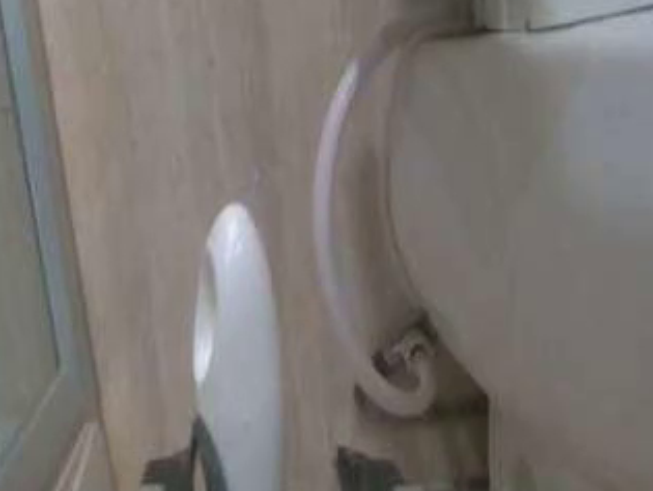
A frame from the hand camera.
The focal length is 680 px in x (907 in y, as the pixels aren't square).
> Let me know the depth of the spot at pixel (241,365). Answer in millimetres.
176 mm
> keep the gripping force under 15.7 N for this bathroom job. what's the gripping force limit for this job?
15.7 N
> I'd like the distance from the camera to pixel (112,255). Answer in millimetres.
707 mm
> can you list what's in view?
white rounded object, pale hose, metal fitting, big smooth pale fixture, gripper tips
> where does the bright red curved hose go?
the curved hose is actually pale whitish, not red, and it bends down to a metal fitting.
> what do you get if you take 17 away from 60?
43
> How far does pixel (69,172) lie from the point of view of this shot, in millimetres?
698 mm
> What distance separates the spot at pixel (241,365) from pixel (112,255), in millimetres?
571 mm
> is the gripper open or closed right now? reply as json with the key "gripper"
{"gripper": "open"}
